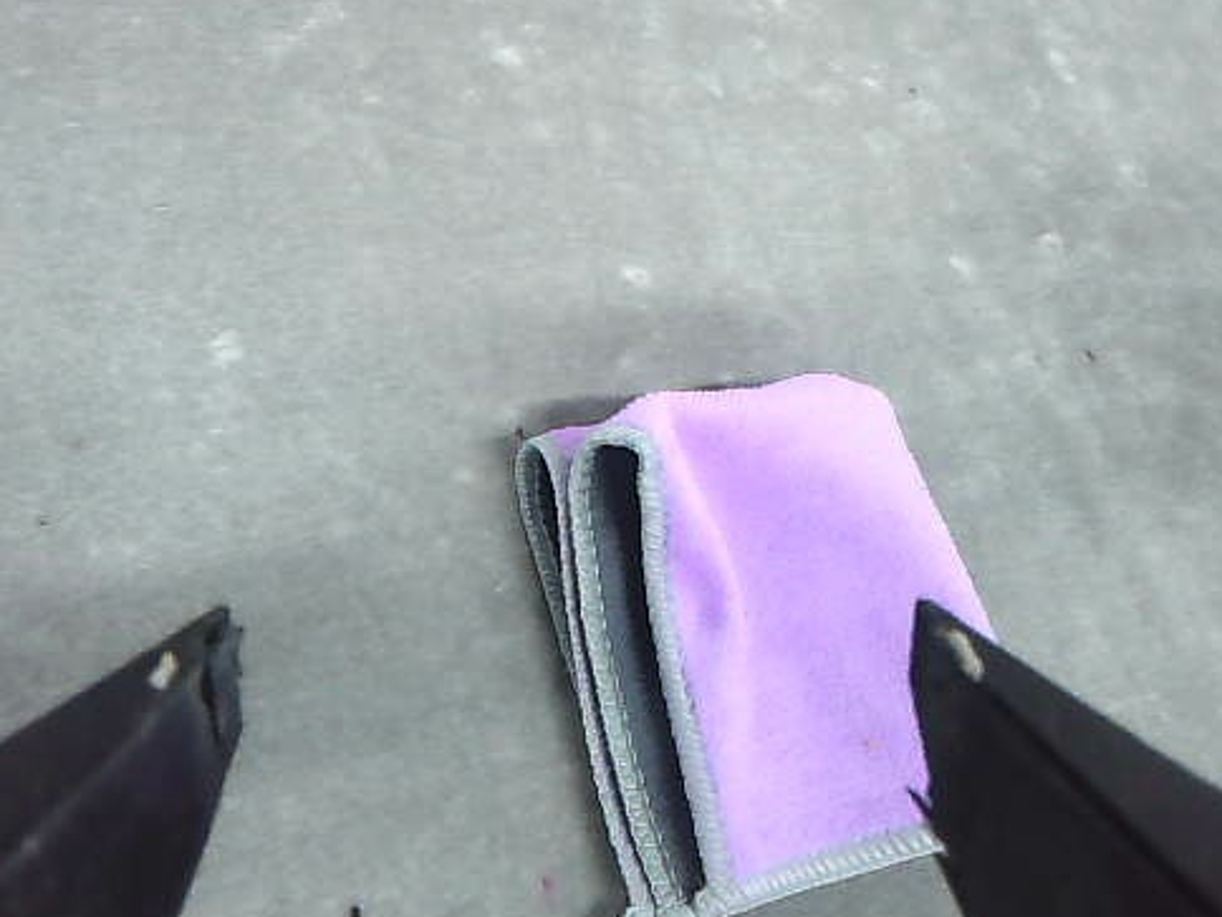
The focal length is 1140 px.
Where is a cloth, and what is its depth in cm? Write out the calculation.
Position in the image: (738, 546)
Endpoints: (725, 389), (806, 888)
Span in pixels = sqrt((806 - 725)^2 + (888 - 389)^2) = 506 px
Physical span: about 13.0 cm
Distance from the camera = focal length * physical span / span in pixels = 1140 * 13.0 / 506 = 29.3 cm
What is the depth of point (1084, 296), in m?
0.424
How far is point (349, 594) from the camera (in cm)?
27.9
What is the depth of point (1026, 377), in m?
0.393
